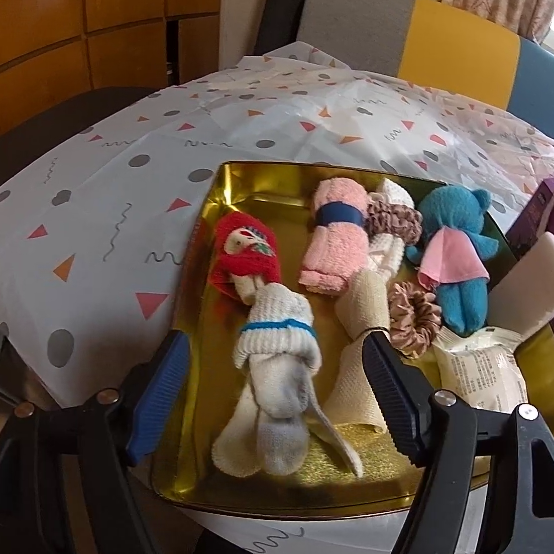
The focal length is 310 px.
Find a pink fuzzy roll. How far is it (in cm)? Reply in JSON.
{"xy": [337, 253], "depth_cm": 21.9}
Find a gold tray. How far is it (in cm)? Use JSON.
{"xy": [272, 192], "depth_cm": 31.2}
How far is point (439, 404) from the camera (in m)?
0.068
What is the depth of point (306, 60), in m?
0.880
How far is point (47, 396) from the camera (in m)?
0.176
